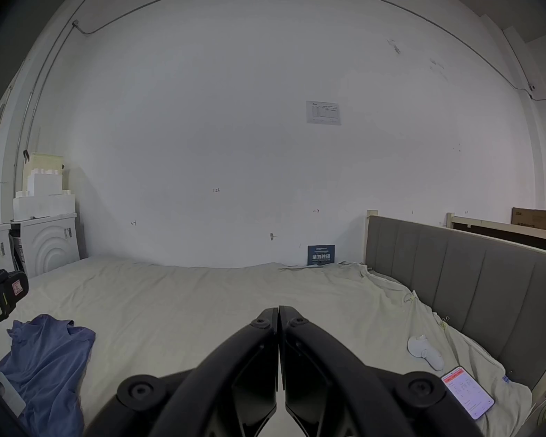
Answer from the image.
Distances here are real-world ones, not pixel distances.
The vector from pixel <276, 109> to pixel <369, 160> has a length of 68 centimeters.
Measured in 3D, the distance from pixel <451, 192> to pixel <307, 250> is 131 centimeters.
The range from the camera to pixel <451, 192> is 117 centimeters.
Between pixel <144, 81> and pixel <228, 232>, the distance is 137 centimeters.
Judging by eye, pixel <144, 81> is 107 centimeters from the camera.
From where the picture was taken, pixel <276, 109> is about 112 centimeters away.
